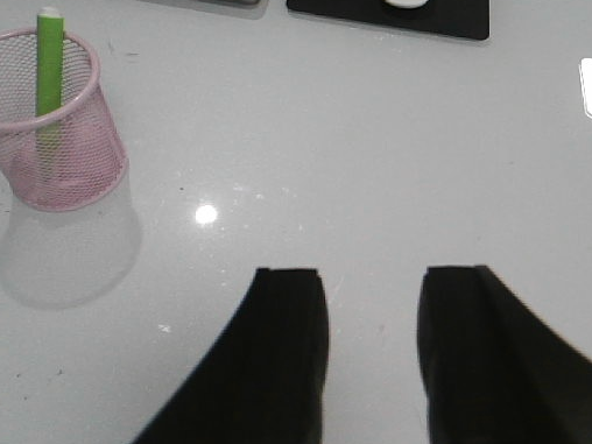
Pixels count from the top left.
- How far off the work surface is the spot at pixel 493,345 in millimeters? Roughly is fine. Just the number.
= 286
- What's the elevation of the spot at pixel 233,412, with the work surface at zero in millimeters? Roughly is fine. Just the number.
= 295
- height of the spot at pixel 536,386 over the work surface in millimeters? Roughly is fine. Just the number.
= 299
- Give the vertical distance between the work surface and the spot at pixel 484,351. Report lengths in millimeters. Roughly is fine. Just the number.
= 287
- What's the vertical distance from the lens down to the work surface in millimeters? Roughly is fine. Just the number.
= 374
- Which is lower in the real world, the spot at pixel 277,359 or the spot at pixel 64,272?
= spot at pixel 64,272
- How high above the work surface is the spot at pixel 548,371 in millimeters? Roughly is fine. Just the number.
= 297
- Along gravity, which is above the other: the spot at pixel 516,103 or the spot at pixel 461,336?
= spot at pixel 461,336
